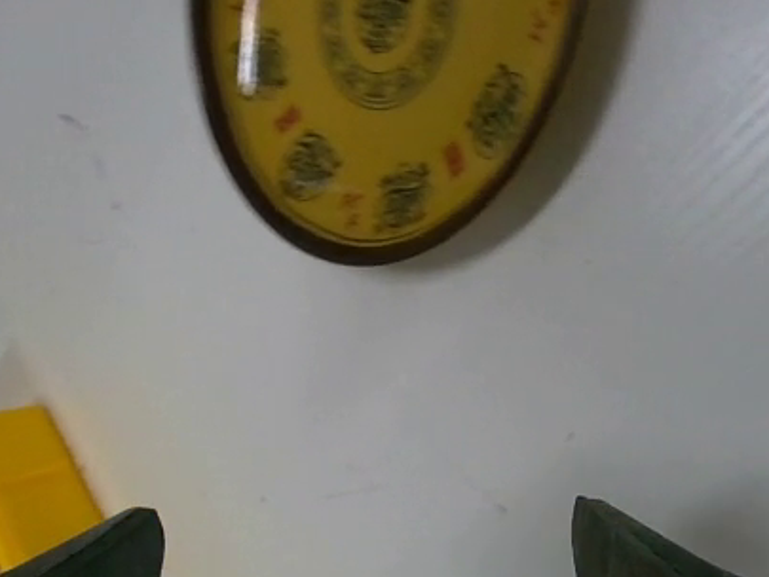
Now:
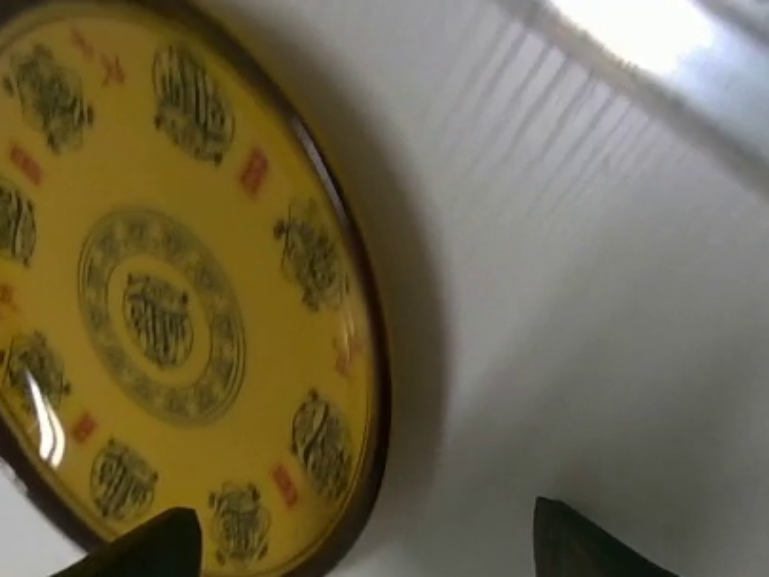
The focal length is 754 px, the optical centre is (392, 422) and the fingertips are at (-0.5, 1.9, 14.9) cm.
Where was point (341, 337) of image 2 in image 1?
[542, 5]
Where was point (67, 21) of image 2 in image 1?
out of view
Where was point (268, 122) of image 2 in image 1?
out of view
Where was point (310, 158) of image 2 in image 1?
out of view
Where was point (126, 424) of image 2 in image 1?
[325, 115]
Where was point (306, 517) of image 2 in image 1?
[466, 180]
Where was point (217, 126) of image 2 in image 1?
out of view
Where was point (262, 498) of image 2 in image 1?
[430, 174]
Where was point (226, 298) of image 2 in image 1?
out of view
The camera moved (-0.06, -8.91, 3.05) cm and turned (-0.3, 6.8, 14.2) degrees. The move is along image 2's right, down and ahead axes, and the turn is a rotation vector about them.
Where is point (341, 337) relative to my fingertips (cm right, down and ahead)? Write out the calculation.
Same point in image 1: (542, 5)
Lens distortion: small
With the camera's turn undone = (542, 5) rotated by (0.3, -6.8, -14.2) degrees = (346, -10)
Shift in y = -10 - 337 = -347 px
Pixels from centre = -10 - 422 = -432 px
Depth = (focal length * move down - pixels from centre * move ahead) / shift = (754 * (-8.91) - (-432) * 3.05) / (-347) = (-6718.14 - (-1317.6)) / (-347) = -5400.54 / (-347) = 15.6 cm
Right of the camera = (x - centre x) * depth / focal length = (341 - 392) * 15.6 / 754 = -1.1 cm
Down from the camera = (y - centre y) * depth / focal length = (337 - 422) * 15.6 / 754 = -1.8 cm
From the fingertips = (right, down, depth) - fingertips = (-1.1, -1.8, 15.6) - (-0.5, 1.9, 14.9) = (-0.6, -3.7, 0.7) cm
Between the fingers? no
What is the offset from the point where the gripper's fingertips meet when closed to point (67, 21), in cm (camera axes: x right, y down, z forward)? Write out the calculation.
Same point in image 1: out of view, so can't triangulate
Estimated depth ~ 15.1 cm
Right of the camera ~ -6.6 cm
Down from the camera ~ -8.2 cm
From the fingertips = (right, down, depth) - fingertips = (-6.6, -8.2, 15.1) - (-0.5, 1.9, 14.9) = (-6.1, -10.1, 0.2) cm
Between the fingers? no
